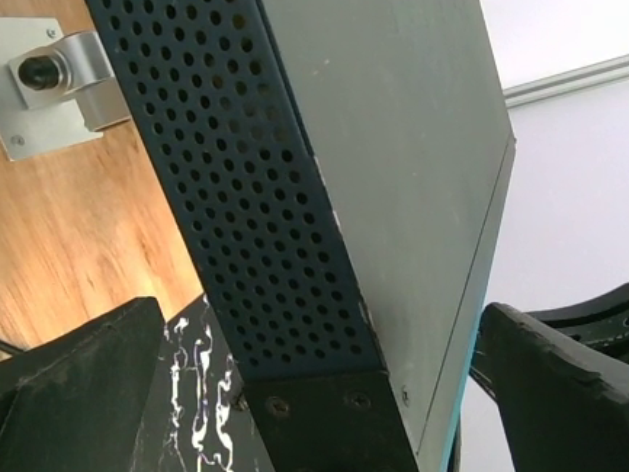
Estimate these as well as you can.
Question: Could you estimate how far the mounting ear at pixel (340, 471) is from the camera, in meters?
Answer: 0.152

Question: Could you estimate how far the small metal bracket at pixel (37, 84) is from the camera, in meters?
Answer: 0.398

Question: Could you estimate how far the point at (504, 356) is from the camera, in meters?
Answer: 0.129

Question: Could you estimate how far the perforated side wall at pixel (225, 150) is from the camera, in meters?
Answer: 0.131

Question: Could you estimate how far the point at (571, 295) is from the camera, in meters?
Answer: 0.894

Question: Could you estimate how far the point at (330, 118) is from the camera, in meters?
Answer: 0.136

